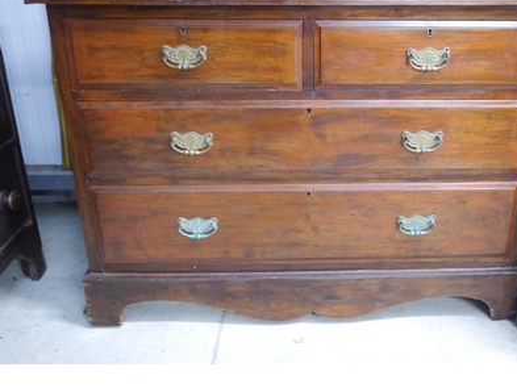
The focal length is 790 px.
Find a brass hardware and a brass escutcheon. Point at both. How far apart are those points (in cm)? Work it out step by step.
Brass hardware: at (428, 58), depth: about 173.0 cm
Brass escutcheon: at (183, 57), depth: about 170.7 cm
Difference across the image: about 53.0 cm
Depth difference = 173.0 - 170.7 = 2.3 cm
Straight-line distance = sqrt(difference across the image^2 + depth difference^2) = sqrt(53.0^2 + 2.3^2) = 53.0 cm
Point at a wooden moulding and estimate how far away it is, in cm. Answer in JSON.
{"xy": [300, 292], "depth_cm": 191.9}
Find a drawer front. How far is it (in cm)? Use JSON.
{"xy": [304, 137], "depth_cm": 178.8}
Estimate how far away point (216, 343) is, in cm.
190.4
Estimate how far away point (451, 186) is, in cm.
184.4
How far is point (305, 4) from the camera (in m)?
1.68
